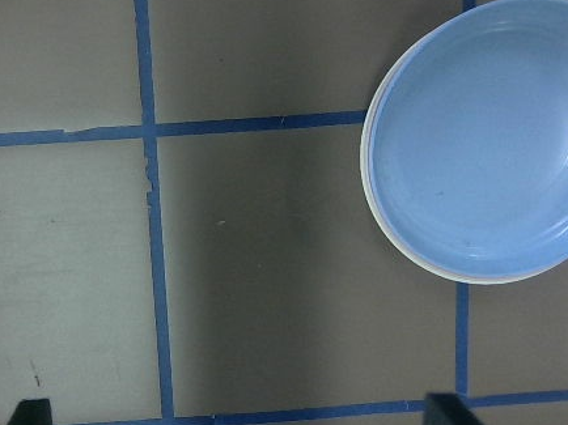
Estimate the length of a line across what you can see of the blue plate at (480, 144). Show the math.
Actual size ≈ 20.2 cm
Opposite edges: (481, 7), (481, 283)
Size in the image = 283 - 7 = 276 px
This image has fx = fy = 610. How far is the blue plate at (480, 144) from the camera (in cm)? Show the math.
Distance = focal length × actual size / size in the image = 610 × 20.2 / 276 = 44.6 cm
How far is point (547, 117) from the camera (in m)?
0.459
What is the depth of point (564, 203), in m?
0.463
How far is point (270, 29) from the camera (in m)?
0.453
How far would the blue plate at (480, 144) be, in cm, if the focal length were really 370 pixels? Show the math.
Distance = focal length × actual size / size in the image = 370 × 20.2 / 276 = 27.1 cm
